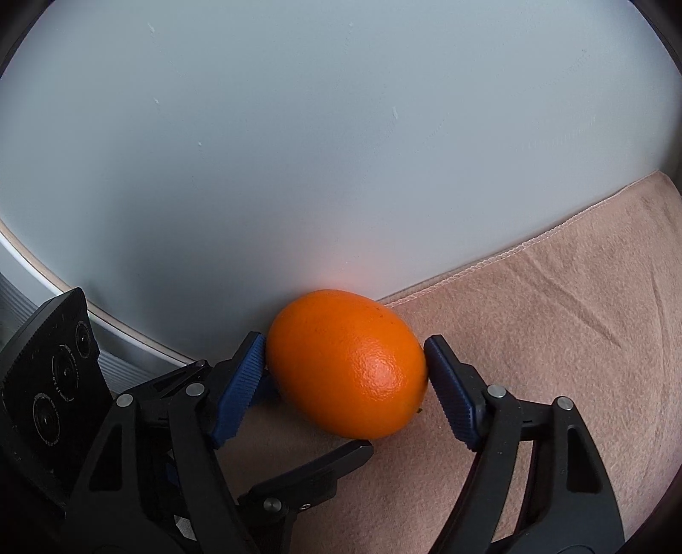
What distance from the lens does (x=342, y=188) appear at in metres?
0.08

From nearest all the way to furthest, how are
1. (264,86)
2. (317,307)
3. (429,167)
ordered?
(264,86)
(429,167)
(317,307)

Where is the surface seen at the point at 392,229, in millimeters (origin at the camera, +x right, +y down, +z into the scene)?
(18, -14, 93)

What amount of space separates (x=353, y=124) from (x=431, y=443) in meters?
0.12

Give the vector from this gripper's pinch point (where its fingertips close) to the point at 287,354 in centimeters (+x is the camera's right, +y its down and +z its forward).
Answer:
(-2.2, -0.5, -3.6)

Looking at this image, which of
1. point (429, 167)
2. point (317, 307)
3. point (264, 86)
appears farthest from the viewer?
point (317, 307)

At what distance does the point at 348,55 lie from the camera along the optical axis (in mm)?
46

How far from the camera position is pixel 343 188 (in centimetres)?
7.6

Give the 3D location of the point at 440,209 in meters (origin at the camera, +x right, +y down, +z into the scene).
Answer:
(0.035, -0.022, 0.089)

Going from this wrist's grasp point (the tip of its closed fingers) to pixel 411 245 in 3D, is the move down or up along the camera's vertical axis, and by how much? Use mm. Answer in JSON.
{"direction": "up", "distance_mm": 46}

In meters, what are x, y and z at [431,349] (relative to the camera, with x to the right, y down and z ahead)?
(0.036, 0.032, 0.098)

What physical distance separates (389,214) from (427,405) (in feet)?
0.26

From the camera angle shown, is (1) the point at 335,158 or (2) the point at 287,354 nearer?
(1) the point at 335,158

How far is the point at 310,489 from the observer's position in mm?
66

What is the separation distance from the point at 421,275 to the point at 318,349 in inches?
2.36

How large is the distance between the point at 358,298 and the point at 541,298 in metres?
0.09

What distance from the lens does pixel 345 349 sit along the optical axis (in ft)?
0.28

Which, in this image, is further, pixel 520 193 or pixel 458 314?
pixel 458 314

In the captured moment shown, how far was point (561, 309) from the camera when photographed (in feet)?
0.29

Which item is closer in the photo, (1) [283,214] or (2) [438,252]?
(1) [283,214]

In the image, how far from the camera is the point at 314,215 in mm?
82

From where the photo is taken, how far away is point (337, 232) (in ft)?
0.29

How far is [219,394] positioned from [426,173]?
0.10 meters

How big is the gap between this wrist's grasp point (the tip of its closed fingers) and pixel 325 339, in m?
0.04

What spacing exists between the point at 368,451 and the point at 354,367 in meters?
0.04

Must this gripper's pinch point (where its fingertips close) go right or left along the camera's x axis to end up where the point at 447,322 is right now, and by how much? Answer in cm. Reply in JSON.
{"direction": "right", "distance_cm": 4.6}

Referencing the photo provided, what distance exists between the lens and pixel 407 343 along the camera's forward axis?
0.306 feet
